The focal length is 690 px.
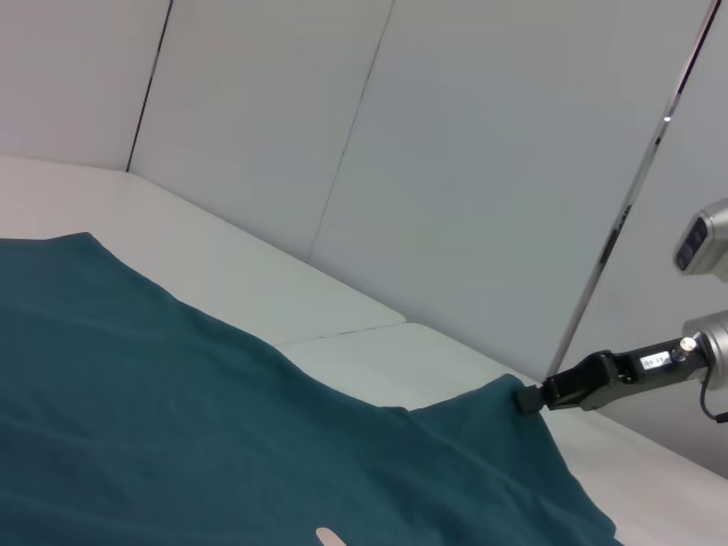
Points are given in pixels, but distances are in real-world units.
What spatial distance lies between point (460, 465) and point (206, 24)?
83.4cm

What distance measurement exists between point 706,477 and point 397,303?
0.417m

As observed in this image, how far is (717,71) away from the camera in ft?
2.465

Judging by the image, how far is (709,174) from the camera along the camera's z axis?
0.762 metres

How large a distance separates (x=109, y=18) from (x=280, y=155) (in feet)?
1.051

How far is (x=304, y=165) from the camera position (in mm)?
1011

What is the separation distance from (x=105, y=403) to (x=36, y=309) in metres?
0.140

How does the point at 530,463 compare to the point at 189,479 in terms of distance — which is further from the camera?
the point at 530,463

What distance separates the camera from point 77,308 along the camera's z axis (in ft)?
1.885

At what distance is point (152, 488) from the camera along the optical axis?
384 millimetres

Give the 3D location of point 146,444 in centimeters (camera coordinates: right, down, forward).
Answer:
(-12.7, 10.0, 42.2)

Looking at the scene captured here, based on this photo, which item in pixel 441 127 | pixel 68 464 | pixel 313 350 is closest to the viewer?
pixel 68 464

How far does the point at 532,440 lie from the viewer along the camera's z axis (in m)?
0.565

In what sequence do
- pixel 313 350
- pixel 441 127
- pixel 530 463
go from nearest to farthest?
pixel 530 463 < pixel 313 350 < pixel 441 127

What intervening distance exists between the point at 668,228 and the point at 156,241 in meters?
0.595

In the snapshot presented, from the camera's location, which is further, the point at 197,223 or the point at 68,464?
the point at 197,223

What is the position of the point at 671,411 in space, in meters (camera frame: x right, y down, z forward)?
(0.355, 0.150, 0.789)

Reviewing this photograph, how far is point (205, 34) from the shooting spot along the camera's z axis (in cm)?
107.9

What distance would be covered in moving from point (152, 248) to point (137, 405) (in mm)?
382

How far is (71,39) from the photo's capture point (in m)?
0.997

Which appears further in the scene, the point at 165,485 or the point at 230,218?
the point at 230,218

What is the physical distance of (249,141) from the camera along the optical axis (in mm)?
1055

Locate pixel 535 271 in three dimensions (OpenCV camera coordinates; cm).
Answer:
(21.9, -0.8, 85.4)
